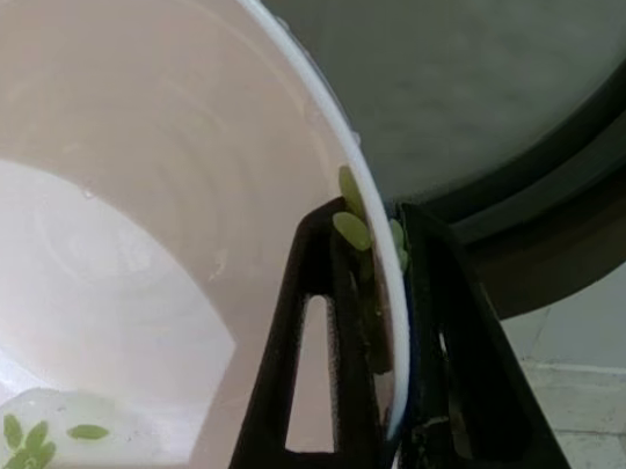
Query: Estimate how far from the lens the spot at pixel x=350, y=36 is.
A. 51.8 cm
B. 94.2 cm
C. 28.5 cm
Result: C. 28.5 cm
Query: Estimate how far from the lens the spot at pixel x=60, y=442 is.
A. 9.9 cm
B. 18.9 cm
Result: B. 18.9 cm
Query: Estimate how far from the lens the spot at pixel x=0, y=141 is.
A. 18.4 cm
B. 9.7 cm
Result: A. 18.4 cm
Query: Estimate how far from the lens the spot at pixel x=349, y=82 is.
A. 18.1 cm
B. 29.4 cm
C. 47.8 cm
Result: B. 29.4 cm
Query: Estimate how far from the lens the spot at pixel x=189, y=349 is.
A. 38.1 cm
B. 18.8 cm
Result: B. 18.8 cm
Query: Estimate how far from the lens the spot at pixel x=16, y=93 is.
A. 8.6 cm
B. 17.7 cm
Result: B. 17.7 cm
